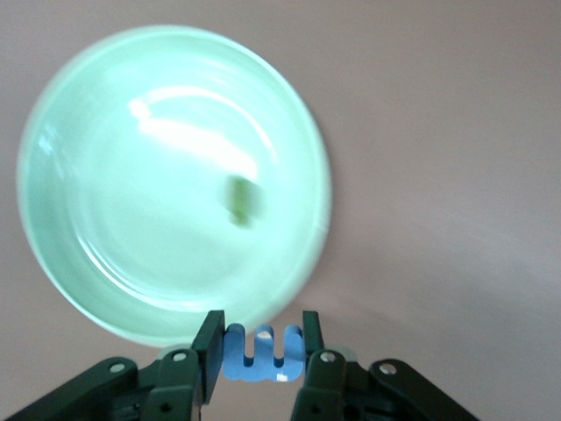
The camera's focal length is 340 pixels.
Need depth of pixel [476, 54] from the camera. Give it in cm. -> 22.0 cm
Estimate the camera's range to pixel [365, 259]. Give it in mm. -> 233 mm
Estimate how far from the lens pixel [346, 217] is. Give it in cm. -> 23.2 cm
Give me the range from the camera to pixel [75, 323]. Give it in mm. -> 252 mm
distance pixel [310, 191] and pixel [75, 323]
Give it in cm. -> 20.1 cm
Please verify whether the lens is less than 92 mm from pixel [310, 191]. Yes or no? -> no
